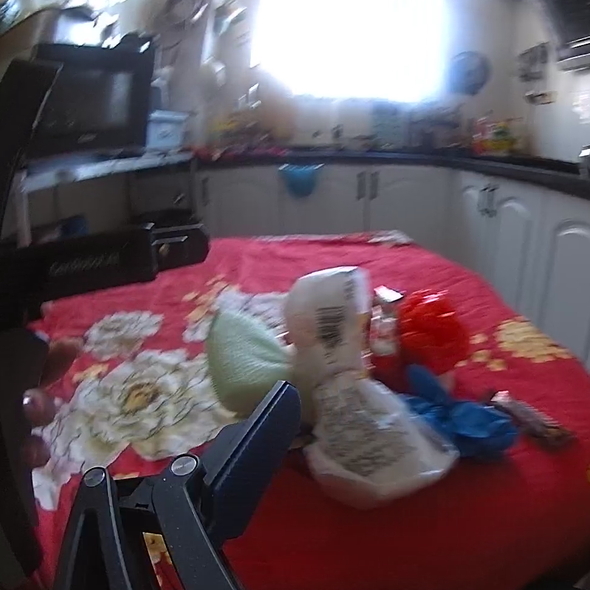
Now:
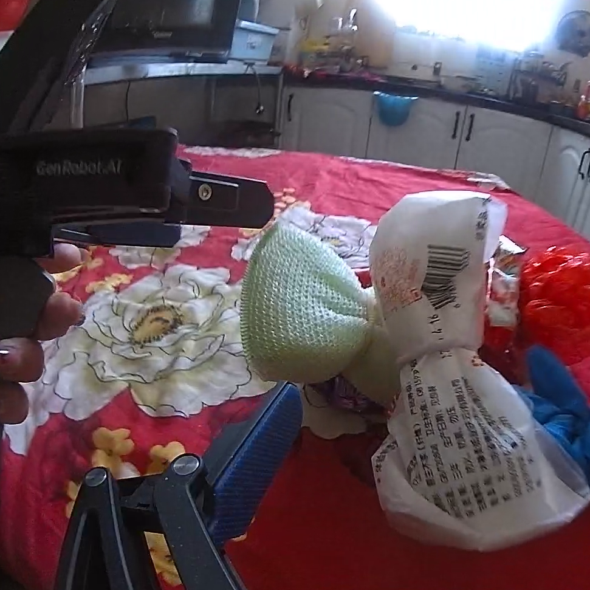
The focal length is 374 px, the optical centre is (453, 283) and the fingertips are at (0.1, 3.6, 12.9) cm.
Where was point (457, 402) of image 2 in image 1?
[348, 401]
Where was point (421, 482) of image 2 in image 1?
[336, 455]
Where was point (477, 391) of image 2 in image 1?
[362, 394]
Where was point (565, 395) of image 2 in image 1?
[436, 394]
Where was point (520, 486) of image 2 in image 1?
[399, 450]
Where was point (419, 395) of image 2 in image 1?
[326, 403]
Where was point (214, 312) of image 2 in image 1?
[182, 382]
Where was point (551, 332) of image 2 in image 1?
[422, 352]
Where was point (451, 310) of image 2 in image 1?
[339, 347]
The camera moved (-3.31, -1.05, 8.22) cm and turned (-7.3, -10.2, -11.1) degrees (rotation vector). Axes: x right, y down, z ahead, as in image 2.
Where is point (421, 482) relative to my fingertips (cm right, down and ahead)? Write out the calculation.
In image 1: (336, 455)
Lens distortion: large, but it has little effect on this depth
Corrected for the turn = (336, 455) rotated by (7.3, 10.2, 11.1) degrees = (386, 377)
Shift in y = 377 - 482 = -105 px
Pixels from centre = 377 - 283 = 94 px
Depth = (focal length * move down - pixels from centre * move ahead) / shift = (374 * (-1.05) - 94 * 8.22) / (-105) = (-392.7 - 772.68) / (-105) = -1165.38 / (-105) = 11.1 cm
Right of the camera ≈ -1.1 cm
Down from the camera ≈ 6.6 cm
Offset = (right, down, depth) - fingertips = (-1.1, 6.6, 11.1) - (0.1, 3.6, 12.9) = (-1.2, 3.0, -1.8) cm
Is that point where the fingertips would close? no
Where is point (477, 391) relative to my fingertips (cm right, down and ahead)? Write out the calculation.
In image 1: (362, 394)
Lens distortion: small
Corrected for the turn = (362, 394) rotated by (7.3, 10.2, 11.1) degrees = (417, 329)
Shift in y = 329 - 391 = -62 px
Pixels from centre = 329 - 283 = 46 px
Depth = (focal length * move down - pixels from centre * move ahead) / shift = (374 * (-1.05) - 46 * 8.22) / (-62) = (-392.7 - 378.12) / (-62) = -770.82 / (-62) = 12.4 cm
Right of the camera = (x - centre x) * depth / focal length = (477 - 453) * 12.4 / 374 = 0.8 cm
Down from the camera = (y - centre y) * depth / focal length = (391 - 283) * 12.4 / 374 = 3.6 cm
Offset = (right, down, depth) - fingertips = (0.8, 3.6, 12.4) - (0.1, 3.6, 12.9) = (0.7, 0.0, -0.5) cm
Is that point where the fingertips would close? yes
